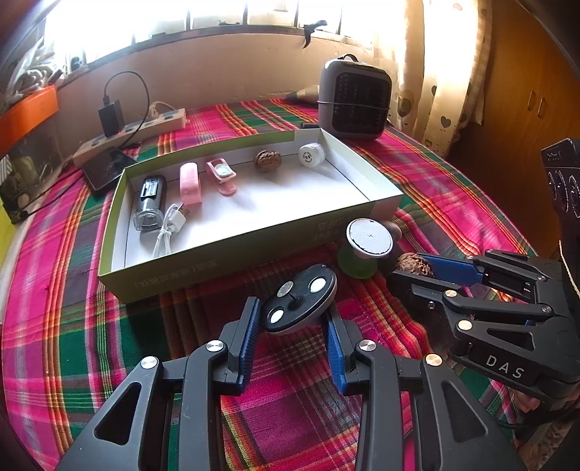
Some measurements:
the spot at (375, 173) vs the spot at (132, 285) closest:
The spot at (132, 285).
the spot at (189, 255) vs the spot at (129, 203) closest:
The spot at (189, 255).
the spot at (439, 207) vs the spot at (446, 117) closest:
The spot at (439, 207).
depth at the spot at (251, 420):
0.092 m.
